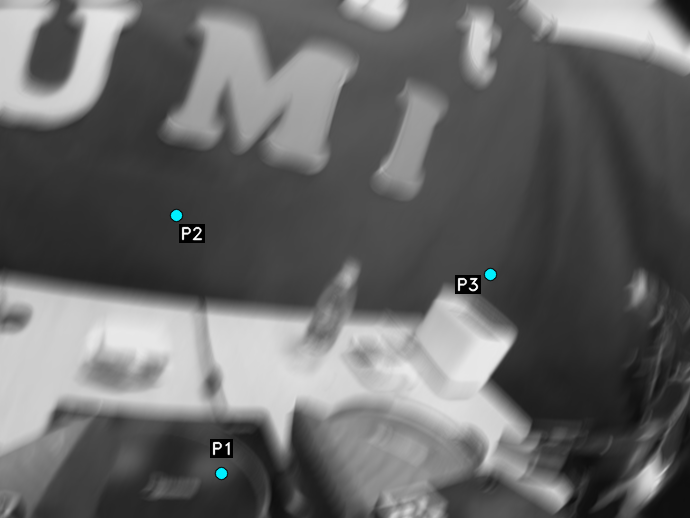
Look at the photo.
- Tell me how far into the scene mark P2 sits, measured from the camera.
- approximately 0.63 metres
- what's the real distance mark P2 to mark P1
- approximately 0.53 metres
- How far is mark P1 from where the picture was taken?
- approximately 0.28 metres
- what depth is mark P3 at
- approximately 1.17 metres
